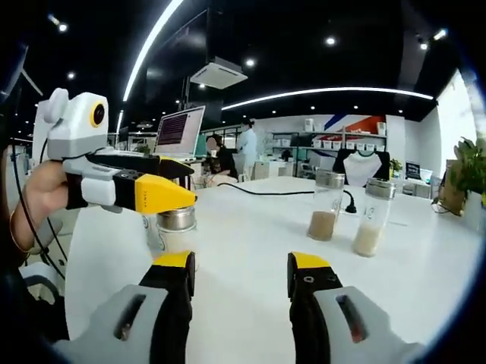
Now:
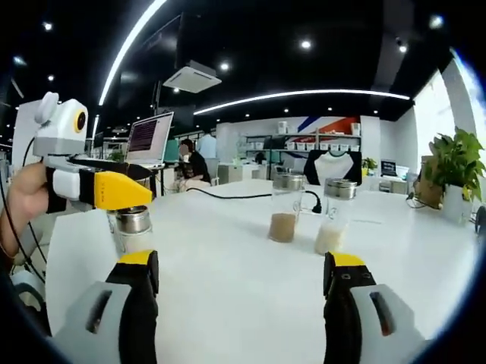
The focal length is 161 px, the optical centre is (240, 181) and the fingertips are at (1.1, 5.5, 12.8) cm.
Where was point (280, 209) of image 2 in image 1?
[320, 207]
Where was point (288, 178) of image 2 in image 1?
[331, 176]
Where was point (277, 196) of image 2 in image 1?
[319, 193]
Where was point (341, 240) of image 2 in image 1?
[378, 240]
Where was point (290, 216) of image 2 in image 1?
[330, 215]
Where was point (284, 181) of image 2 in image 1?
[327, 179]
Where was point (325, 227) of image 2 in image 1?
[364, 227]
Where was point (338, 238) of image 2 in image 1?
[375, 239]
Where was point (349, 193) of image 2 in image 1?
[389, 193]
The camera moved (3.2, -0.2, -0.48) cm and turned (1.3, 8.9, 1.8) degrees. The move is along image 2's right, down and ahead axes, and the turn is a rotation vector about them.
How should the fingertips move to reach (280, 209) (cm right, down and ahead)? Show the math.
In image 1: (320, 207)
Lens distortion: too large to triangulate
Estimated depth ≈ 27.0 cm
Right of the camera ≈ 7.0 cm
Down from the camera ≈ 4.8 cm
From the fingertips = (right, down, depth) - fingertips = (7.0, 4.8, 27.0) - (1.1, 5.5, 12.8) = (5.9, -0.7, 14.2) cm
If I closed now, would that point be between the fingertips? no
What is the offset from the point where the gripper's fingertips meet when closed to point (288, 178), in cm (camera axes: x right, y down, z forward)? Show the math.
In image 1: (331, 176)
Lens distortion: too large to triangulate
Estimated depth ≈ 25.8 cm
Right of the camera ≈ 8.1 cm
Down from the camera ≈ -0.5 cm
From the fingertips = (right, down, depth) - fingertips = (8.1, -0.5, 25.8) - (1.1, 5.5, 12.8) = (7.0, -6.0, 13.0) cm
If I closed now, would that point be between the fingertips? no
